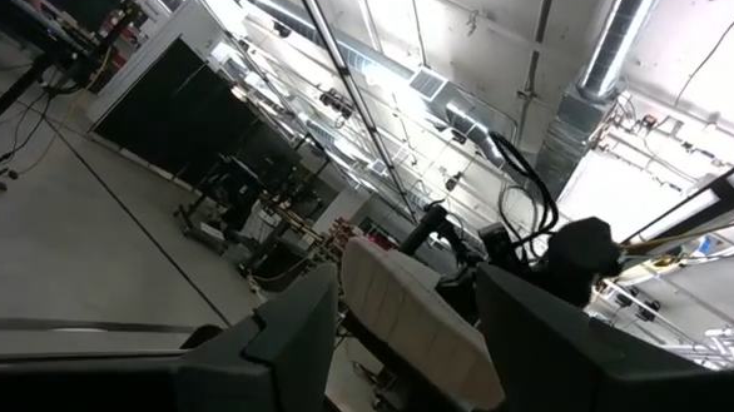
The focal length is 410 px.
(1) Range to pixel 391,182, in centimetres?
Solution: 511.1
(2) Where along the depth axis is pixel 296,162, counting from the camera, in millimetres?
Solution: 4783
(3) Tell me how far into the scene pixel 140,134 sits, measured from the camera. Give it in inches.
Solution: 165.2
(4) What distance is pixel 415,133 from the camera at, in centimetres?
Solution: 484.4
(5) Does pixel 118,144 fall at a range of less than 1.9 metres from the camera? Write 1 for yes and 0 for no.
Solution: 0
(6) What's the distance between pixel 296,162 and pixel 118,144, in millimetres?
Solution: 1819
